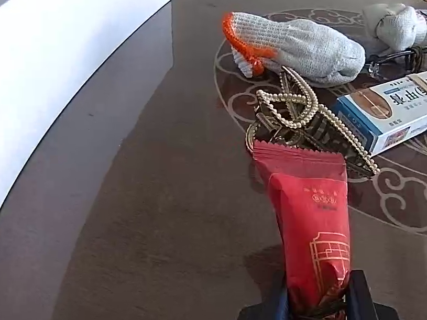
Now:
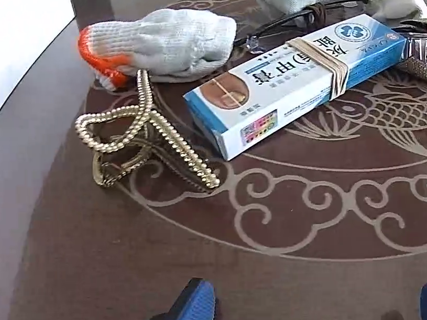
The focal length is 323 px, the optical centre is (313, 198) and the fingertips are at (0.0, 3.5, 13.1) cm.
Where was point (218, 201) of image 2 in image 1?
[361, 187]
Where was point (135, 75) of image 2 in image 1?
[275, 69]
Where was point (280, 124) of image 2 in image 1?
[405, 138]
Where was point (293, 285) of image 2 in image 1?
[426, 255]
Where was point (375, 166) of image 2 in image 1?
out of view
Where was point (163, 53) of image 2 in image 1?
[309, 58]
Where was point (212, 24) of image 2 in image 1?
[349, 45]
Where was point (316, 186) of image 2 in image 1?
out of view
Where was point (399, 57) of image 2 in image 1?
out of view
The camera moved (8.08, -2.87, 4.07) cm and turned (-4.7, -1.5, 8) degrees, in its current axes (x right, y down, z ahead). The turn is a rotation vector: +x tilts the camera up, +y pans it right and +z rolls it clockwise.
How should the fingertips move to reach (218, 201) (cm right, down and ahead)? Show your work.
In image 1: (361, 187)
Lens distortion: small
Corrected for the turn = (361, 187) rotated by (4.7, 1.5, -8) degrees = (366, 153)
Shift in x = 366 − 218 = 148 px
Pixels from centre = 366 − 313 = 53 px
Depth = (focal length × move right − pixels from centre × move ahead) ÷ shift = (323 × 8.08 − 53 × 4.07) ÷ 148 = (2609.84 − 215.71) ÷ 148 = 2394.13 ÷ 148 = 16.2 cm
Right of the camera ≈ -4.9 cm
Down from the camera ≈ 0.2 cm
From the fingertips = (right, down, depth) − fingertips = (-4.9, 0.2, 16.2) − (0.0, 3.5, 13.1) = (-4.9, -3.3, 3.1) cm
Is that point where the fingertips would close? no
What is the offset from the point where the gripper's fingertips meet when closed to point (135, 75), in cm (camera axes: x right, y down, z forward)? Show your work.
In image 1: (275, 69)
Lens distortion: too large to triangulate
Depth by eye ≈ 18.1 cm
Right of the camera ≈ -11.9 cm
Down from the camera ≈ -8.3 cm
From the fingertips = (right, down, depth) − fingertips = (-11.9, -8.3, 18.1) − (0.0, 3.5, 13.1) = (-11.9, -11.8, 5.0) cm
Is that point where the fingertips would close? no
